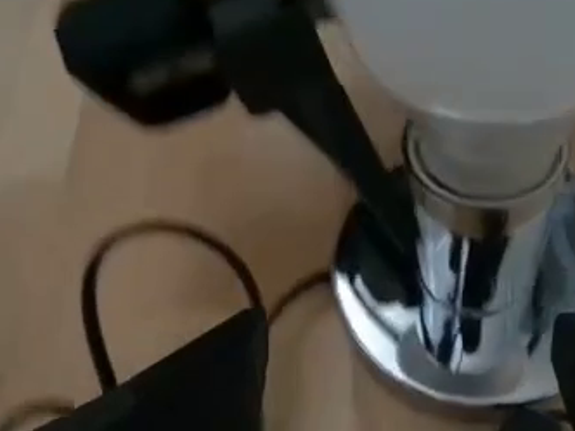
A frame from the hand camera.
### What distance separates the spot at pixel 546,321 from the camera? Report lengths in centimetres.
16.8 centimetres.

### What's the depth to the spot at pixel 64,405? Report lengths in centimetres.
20.9 centimetres.

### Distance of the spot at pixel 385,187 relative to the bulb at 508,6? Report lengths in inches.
3.5 inches.

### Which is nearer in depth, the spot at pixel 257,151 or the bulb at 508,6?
The bulb at 508,6.

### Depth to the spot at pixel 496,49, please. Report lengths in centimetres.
8.3 centimetres.

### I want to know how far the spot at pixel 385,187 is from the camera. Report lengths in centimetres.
16.5 centimetres.

